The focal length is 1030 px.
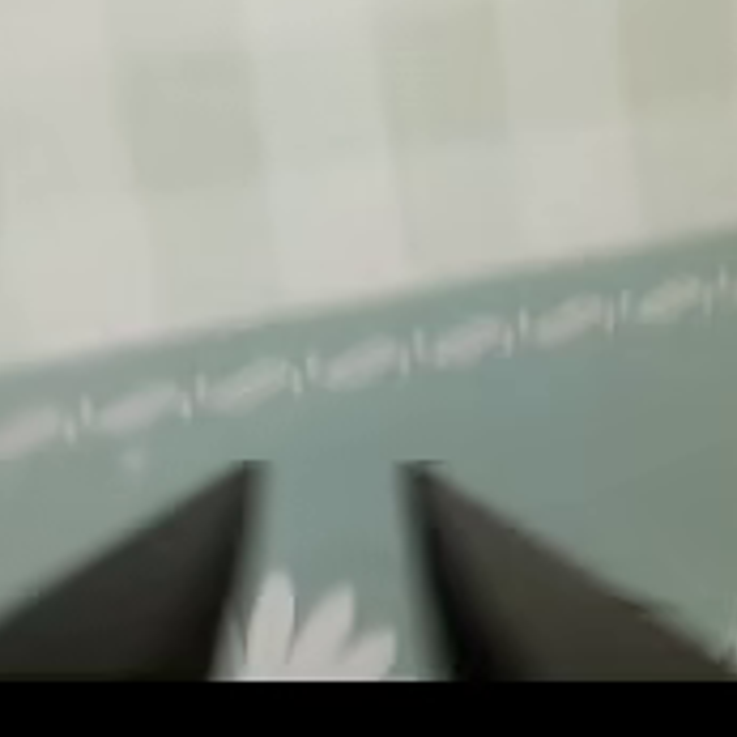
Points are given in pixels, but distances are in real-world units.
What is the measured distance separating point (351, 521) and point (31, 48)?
17.1cm

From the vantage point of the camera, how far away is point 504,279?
0.327 m

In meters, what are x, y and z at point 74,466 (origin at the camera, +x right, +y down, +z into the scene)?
(-0.088, 0.029, 0.306)

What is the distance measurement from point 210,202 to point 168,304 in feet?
0.109

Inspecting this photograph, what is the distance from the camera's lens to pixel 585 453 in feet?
1.117

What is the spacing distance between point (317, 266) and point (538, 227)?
0.238 ft

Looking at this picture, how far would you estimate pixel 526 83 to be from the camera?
0.318 m

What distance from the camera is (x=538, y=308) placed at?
0.331 meters

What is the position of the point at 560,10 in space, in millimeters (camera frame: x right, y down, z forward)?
(60, -111, 316)

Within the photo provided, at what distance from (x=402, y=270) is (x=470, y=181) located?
0.035m

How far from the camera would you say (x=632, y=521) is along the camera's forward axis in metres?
0.347

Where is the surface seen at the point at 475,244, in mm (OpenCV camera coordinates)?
(34, -39, 323)

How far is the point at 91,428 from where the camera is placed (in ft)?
1.004

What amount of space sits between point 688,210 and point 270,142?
0.456ft

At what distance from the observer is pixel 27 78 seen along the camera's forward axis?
28.8cm

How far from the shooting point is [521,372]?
33.2 centimetres

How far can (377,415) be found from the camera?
1.062 feet

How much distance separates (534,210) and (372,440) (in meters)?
0.089
